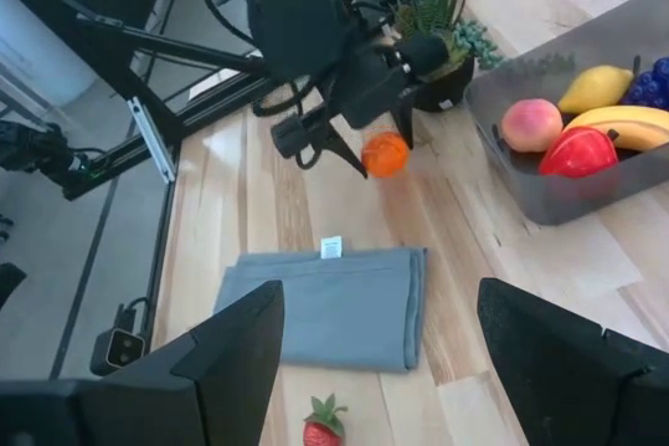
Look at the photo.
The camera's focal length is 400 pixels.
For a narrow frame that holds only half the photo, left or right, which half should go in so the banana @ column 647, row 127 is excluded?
left

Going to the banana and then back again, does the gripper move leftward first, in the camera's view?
no

